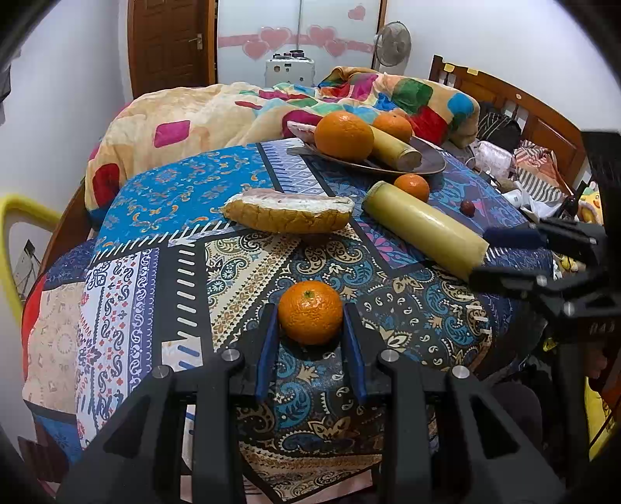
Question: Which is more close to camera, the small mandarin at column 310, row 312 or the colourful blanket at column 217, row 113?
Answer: The small mandarin.

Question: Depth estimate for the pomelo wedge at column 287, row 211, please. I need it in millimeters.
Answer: About 155 mm.

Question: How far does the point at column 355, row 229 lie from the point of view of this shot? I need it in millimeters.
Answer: About 191 mm.

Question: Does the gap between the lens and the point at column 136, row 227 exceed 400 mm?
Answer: No.

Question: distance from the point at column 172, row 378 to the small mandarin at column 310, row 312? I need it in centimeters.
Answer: About 6.7 cm.

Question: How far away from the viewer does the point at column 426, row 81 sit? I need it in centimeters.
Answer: About 59.9 cm.

